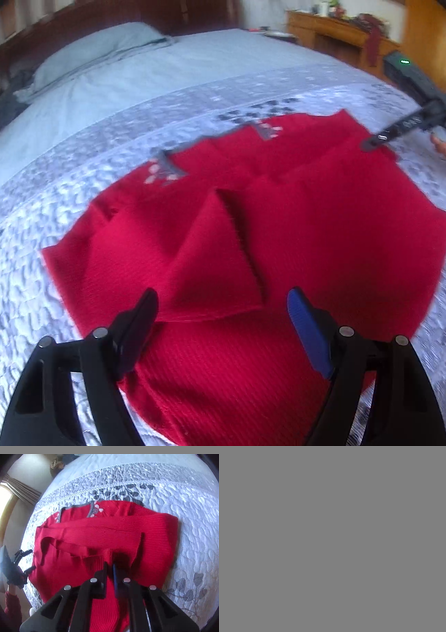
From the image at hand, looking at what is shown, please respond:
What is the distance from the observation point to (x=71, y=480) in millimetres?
346

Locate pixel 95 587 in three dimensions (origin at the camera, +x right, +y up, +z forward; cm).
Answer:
(-1.4, -4.2, 7.1)

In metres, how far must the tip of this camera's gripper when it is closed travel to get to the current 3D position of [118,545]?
0.036

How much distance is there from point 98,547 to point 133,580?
94mm

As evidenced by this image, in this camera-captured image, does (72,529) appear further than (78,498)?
No

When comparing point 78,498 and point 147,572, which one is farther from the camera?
point 78,498

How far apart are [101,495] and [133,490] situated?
95mm

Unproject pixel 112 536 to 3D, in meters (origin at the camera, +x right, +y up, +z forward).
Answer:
(0.004, 0.013, 0.144)

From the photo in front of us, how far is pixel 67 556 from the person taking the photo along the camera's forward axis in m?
0.175

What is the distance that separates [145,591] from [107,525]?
0.425 feet

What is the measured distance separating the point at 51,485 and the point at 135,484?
0.829 metres

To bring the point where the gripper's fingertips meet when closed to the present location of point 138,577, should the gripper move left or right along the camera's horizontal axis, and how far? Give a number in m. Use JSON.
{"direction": "right", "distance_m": 0.041}

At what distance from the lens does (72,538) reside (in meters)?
0.190

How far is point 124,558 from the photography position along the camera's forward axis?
0.126m

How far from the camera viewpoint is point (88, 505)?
0.220m

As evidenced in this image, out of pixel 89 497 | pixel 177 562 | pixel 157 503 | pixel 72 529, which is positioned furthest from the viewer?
pixel 89 497

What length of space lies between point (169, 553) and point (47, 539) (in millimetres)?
324

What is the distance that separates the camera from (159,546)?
109 mm

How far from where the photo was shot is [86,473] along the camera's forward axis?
30.0 centimetres

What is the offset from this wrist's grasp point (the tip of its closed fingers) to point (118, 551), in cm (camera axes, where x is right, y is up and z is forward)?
(1.2, 2.4, 0.1)

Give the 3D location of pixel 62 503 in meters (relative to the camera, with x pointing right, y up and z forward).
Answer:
(-0.206, 0.175, 0.293)

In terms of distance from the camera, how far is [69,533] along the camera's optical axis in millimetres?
201

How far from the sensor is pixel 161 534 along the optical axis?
0.107 metres

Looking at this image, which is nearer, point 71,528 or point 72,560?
point 72,560

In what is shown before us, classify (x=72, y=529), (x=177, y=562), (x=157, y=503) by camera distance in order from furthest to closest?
(x=72, y=529), (x=157, y=503), (x=177, y=562)

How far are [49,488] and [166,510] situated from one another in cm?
86.2

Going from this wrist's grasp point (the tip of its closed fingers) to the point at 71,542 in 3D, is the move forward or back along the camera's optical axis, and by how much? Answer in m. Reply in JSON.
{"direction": "forward", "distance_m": 0.059}
